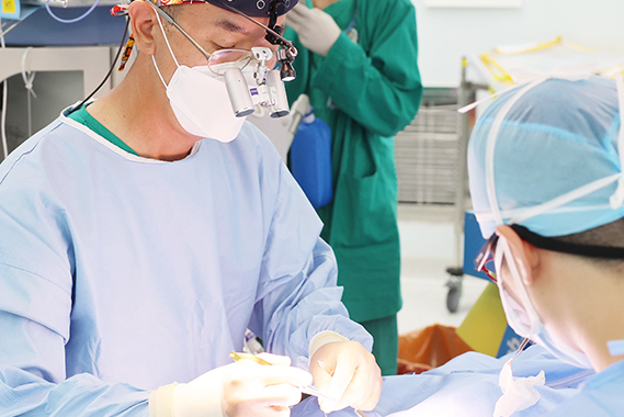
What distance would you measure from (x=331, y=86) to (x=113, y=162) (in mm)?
1075

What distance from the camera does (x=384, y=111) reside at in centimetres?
245

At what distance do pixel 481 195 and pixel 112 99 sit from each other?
2.30ft

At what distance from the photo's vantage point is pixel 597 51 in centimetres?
441

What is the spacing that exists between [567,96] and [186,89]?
2.15ft

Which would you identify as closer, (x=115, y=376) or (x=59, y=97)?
(x=115, y=376)

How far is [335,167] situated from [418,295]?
1799 millimetres

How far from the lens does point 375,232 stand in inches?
98.8

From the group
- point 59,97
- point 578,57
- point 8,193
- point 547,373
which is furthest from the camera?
point 578,57

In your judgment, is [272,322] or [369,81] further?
[369,81]

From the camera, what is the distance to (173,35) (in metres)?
1.44

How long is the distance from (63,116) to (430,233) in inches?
133

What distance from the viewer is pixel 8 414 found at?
1.19 m

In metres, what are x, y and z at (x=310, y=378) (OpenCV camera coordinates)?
(0.00, 0.23, 1.24)

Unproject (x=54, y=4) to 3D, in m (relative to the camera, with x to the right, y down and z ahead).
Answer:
(-0.52, -0.41, 1.85)

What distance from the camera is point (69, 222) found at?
134 cm

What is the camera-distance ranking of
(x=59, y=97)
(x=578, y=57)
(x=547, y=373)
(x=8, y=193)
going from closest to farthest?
(x=8, y=193), (x=547, y=373), (x=59, y=97), (x=578, y=57)

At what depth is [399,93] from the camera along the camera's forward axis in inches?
99.1

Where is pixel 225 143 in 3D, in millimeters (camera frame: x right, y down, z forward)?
(-151, -114, 1597)

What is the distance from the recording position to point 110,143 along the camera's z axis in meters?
1.43

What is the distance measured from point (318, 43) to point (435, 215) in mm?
2483

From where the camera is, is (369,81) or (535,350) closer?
(535,350)

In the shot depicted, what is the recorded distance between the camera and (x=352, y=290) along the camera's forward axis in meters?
2.50
